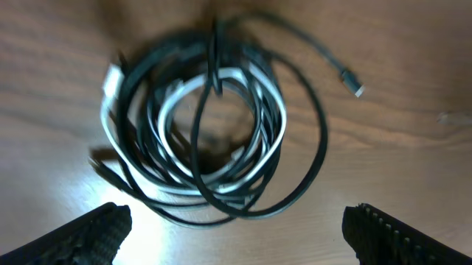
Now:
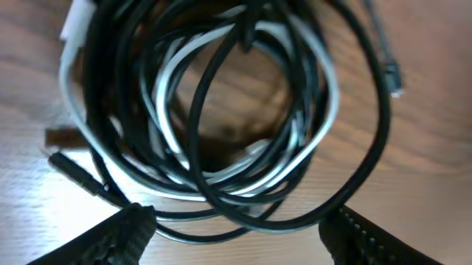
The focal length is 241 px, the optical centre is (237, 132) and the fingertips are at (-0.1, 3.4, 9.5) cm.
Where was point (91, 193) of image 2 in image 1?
[119, 190]
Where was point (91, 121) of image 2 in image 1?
[120, 143]
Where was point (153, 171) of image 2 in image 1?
[160, 174]
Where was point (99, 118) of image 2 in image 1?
[125, 142]
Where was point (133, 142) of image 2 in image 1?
[146, 155]
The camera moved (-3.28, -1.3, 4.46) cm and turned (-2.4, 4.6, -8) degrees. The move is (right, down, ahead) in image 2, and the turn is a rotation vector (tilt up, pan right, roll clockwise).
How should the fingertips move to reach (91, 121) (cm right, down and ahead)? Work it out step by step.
Match in image 1: (120, 143)
Lens distortion: small
With the camera's turn undone = (120, 143) rotated by (2.4, -4.6, 8) degrees = (95, 115)
Shift in y = 115 − 121 = -6 px, too small to triangulate
Depth ≈ 9.8 cm
Right of the camera = (x − centre x) × depth ÷ focal length = (91 − 237) × 9.8 ÷ 241 = -5.9 cm
Down from the camera = (y − centre y) × depth ÷ focal length = (121 − 132) × 9.8 ÷ 241 = -0.4 cm
Offset = (right, down, depth) − fingertips = (-5.9, -0.4, 9.8) − (-0.1, 3.4, 9.5) = (-5.8, -3.8, 0.3) cm
If I closed now, would that point be between the fingertips? no
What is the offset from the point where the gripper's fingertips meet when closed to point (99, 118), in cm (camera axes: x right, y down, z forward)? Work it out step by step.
Match in image 1: (125, 142)
Lens distortion: too large to triangulate
Depth ≈ 10.0 cm
Right of the camera = (x − centre x) × depth ÷ focal length = (99 − 237) × 10.0 ÷ 241 = -5.7 cm
Down from the camera = (y − centre y) × depth ÷ focal length = (118 − 132) × 10.0 ÷ 241 = -0.6 cm
Offset = (right, down, depth) − fingertips = (-5.7, -0.6, 10.0) − (-0.1, 3.4, 9.5) = (-5.6, -4.0, 0.5) cm
If I closed now, would that point be between the fingertips? no
